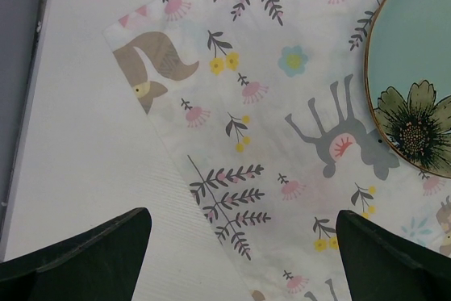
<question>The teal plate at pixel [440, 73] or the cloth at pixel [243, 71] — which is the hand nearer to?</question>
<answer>The cloth</answer>
